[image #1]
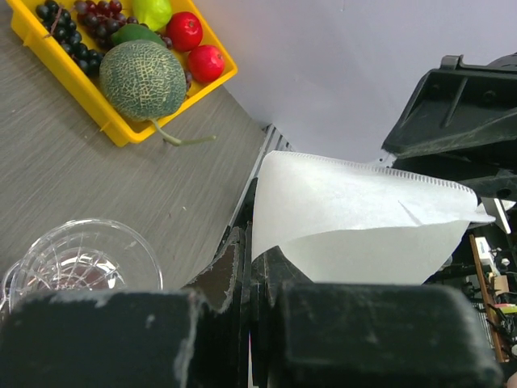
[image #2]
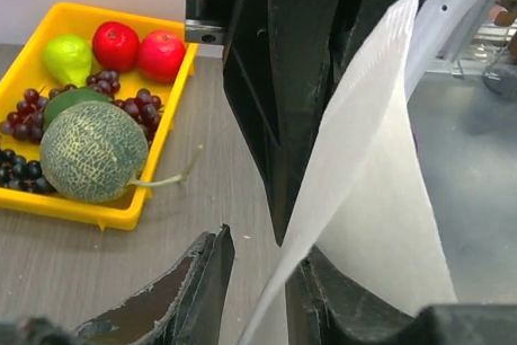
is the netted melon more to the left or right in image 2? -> left
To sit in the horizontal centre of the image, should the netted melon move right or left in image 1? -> right
